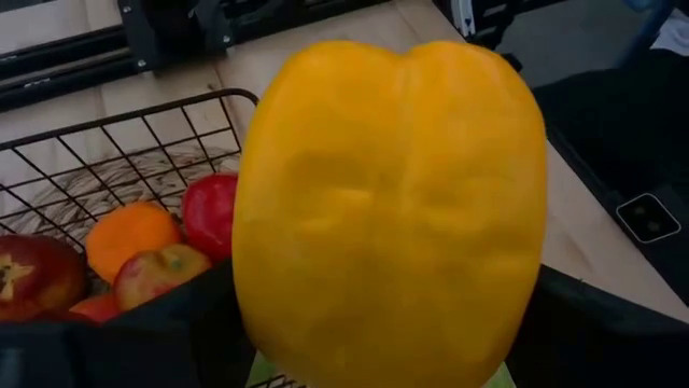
In this image, the depth of the pepper at pixel x=393, y=210 is roughly 0.067 meters.
The camera depth at the surface at x=568, y=209 is 0.380 meters.
The image puts the surface at x=172, y=365 at a depth of 0.053 meters.
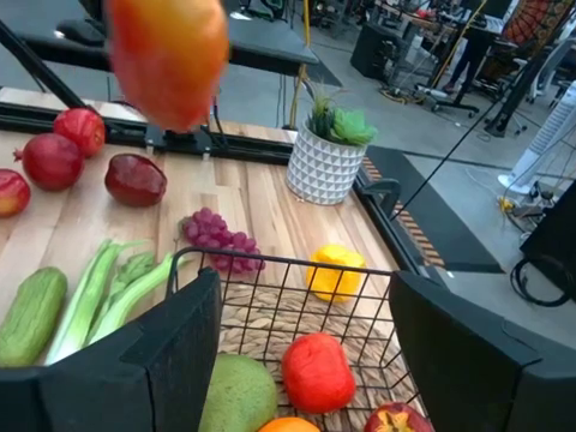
In this image, the depth of the surface at x=90, y=292 is roughly 0.412 meters.
The camera depth at the red pepper at pixel x=316, y=371 is 0.364 meters.
The image puts the surface at x=384, y=87 at a depth of 4.732 meters.
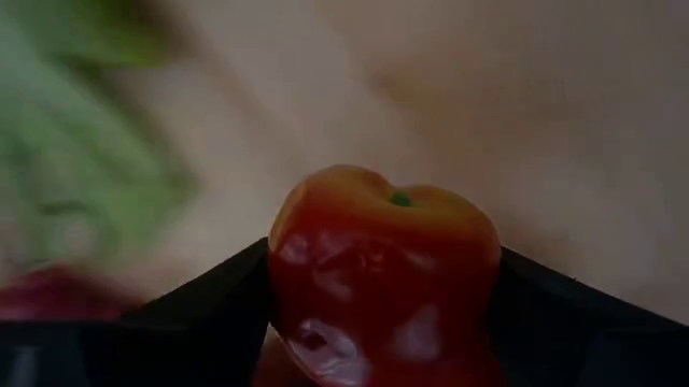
In this image, the depth of the surface at x=663, y=177 is roughly 0.128 meters.
The camera depth at the surface at x=146, y=230 is 0.209 meters.
The image puts the red pepper at pixel x=384, y=273 at a depth of 0.076 meters.
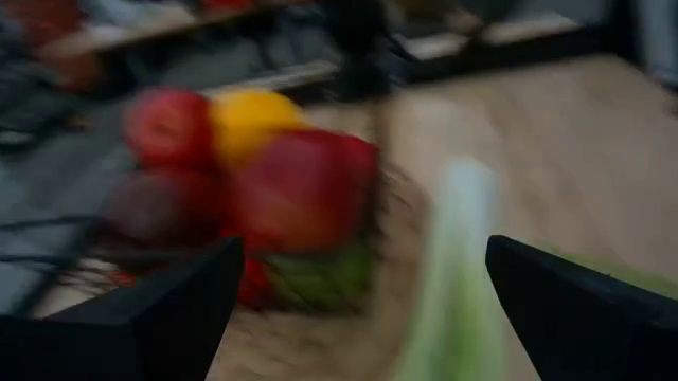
In this image, the depth of the surface at x=37, y=62 is roughly 3.325 meters.
The camera depth at the surface at x=617, y=146 is 0.367 meters.
The image puts the surface at x=122, y=238 at a depth of 0.216 meters.
